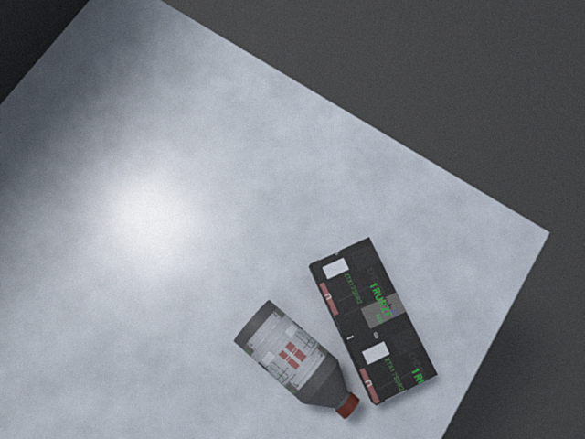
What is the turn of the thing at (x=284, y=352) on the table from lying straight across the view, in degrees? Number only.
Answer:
40
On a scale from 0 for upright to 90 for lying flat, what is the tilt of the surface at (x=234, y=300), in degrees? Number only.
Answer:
90
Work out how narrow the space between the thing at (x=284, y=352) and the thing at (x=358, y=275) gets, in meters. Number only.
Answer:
0.015
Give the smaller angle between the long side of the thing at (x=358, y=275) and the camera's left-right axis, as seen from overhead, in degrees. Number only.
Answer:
65
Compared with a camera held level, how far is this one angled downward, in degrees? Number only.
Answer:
77
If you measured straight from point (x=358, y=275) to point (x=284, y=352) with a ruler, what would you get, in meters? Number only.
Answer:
0.137
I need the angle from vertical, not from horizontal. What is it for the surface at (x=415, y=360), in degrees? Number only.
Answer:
90
